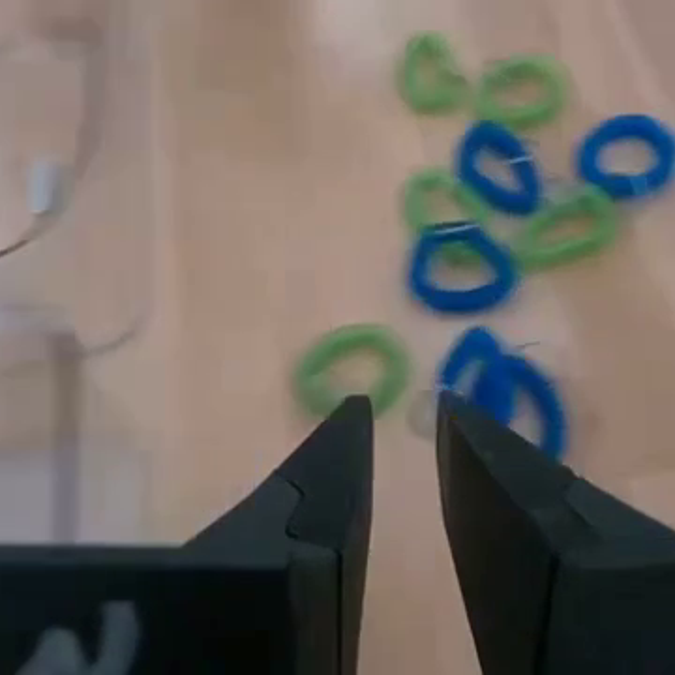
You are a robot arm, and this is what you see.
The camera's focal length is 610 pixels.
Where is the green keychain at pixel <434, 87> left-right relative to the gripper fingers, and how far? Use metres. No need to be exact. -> 0.04 metres to the right
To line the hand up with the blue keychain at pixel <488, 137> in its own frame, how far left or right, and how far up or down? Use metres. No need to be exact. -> 0.07 metres to the right, then 0.04 metres up
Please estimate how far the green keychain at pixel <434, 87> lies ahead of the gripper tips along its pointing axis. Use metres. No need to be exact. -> 0.29 metres
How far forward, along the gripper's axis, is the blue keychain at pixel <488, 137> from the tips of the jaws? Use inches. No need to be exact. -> 10 inches
